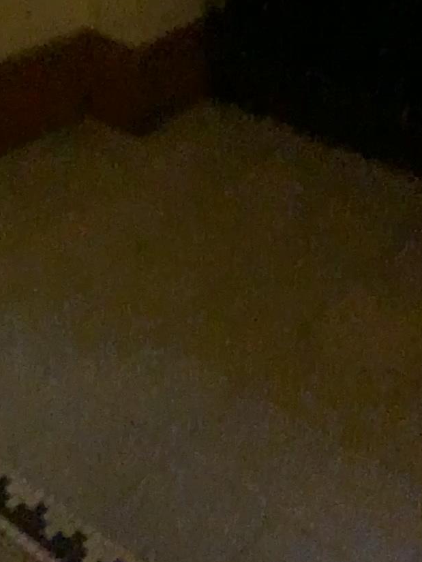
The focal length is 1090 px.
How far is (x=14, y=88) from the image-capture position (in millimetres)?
2505

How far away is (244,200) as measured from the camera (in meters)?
2.41

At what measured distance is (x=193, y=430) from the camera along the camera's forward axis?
188 centimetres

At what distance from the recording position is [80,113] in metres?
2.65

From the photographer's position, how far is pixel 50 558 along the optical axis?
1.66 meters

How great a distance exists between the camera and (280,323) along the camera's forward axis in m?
2.10

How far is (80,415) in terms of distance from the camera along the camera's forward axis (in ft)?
6.20

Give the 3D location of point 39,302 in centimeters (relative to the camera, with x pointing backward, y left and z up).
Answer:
(-212, 33, -4)

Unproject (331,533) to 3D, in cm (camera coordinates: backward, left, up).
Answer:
(-173, -18, -38)

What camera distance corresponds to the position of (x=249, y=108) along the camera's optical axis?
8.89 feet

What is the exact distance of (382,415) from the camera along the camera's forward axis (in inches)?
75.9
